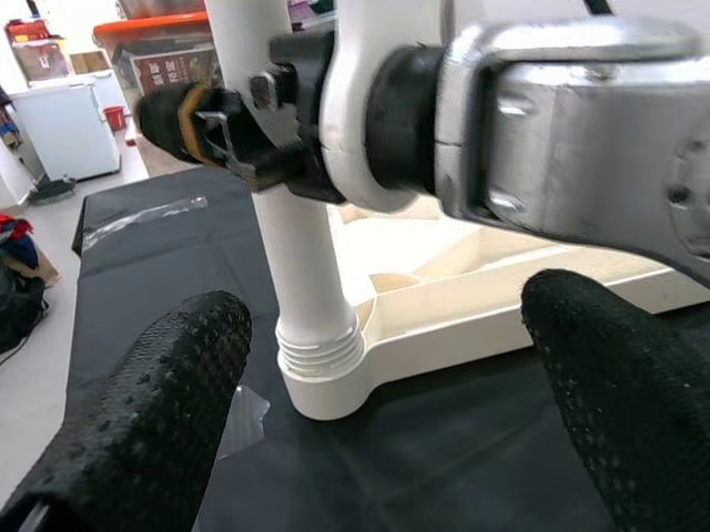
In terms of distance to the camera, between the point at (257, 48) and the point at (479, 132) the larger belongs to the point at (257, 48).
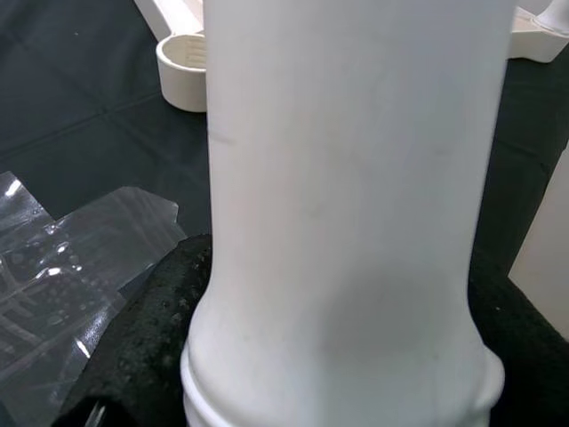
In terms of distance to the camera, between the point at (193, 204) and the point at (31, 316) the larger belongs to the point at (193, 204).
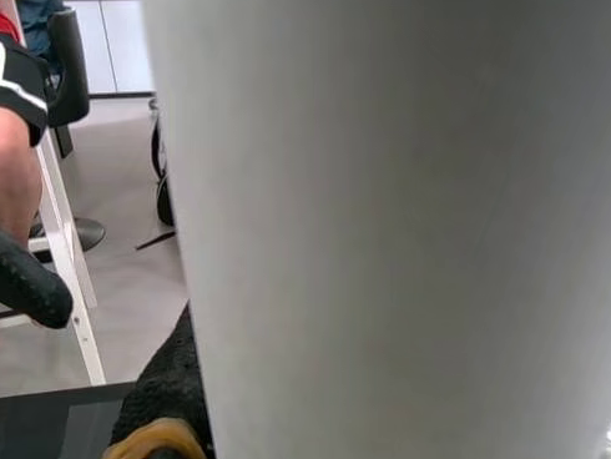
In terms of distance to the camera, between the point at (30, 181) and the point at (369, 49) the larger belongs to the point at (30, 181).
